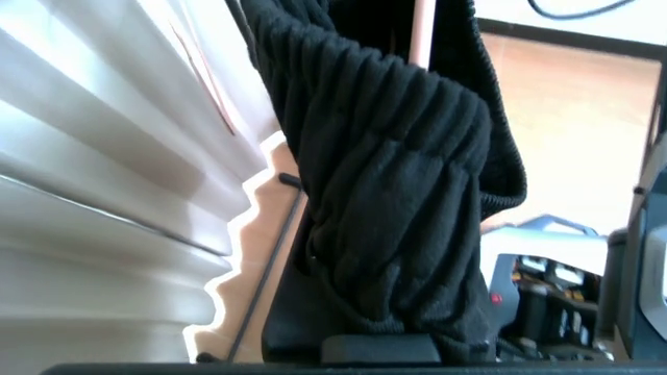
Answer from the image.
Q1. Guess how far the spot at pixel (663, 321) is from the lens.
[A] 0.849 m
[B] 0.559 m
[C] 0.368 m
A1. [C]

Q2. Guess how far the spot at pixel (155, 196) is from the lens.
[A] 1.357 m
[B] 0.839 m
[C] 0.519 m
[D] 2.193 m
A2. [B]

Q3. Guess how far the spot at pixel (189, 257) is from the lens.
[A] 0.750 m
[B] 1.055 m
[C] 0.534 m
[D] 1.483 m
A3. [B]

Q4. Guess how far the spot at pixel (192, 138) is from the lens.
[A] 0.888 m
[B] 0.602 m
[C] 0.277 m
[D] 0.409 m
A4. [A]

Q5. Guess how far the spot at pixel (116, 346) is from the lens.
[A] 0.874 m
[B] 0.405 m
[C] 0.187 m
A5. [A]

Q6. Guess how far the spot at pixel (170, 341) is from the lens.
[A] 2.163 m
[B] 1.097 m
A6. [B]

